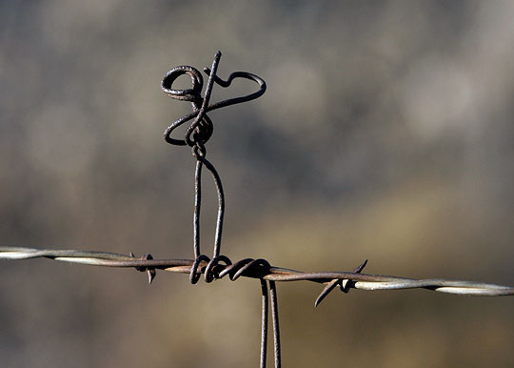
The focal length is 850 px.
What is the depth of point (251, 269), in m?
0.43
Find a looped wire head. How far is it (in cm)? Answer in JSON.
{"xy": [187, 92], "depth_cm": 43.7}
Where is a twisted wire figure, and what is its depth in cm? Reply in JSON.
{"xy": [199, 154], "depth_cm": 44.5}
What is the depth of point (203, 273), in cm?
43.7
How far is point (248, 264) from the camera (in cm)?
42.8
